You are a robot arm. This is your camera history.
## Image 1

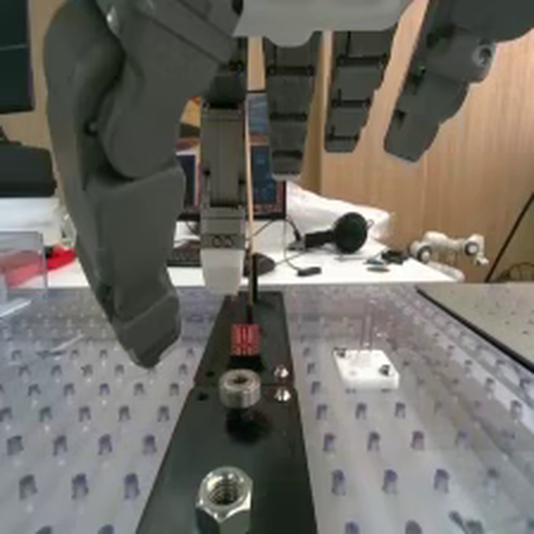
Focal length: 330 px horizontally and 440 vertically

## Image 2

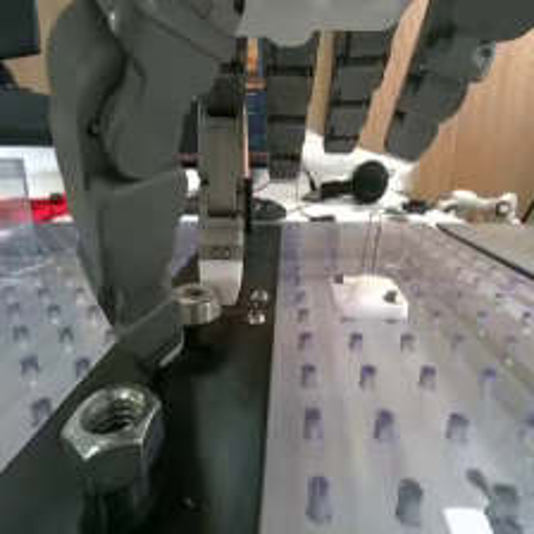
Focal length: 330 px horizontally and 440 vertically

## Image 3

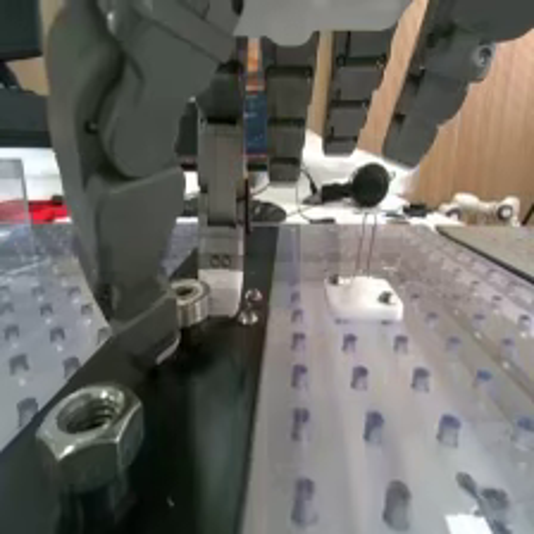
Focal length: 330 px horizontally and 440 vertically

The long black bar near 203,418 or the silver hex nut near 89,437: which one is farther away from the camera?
The long black bar
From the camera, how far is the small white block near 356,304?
17.9 cm
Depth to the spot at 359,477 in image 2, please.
9.4 cm
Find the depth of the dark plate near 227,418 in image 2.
10.3 cm
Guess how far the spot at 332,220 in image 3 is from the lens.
78.1 cm
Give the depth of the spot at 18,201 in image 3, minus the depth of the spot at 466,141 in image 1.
-226.4 cm
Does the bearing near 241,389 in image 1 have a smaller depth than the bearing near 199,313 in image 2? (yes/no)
No
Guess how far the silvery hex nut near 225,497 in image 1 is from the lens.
11.9 cm
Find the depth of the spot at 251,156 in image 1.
107.2 cm
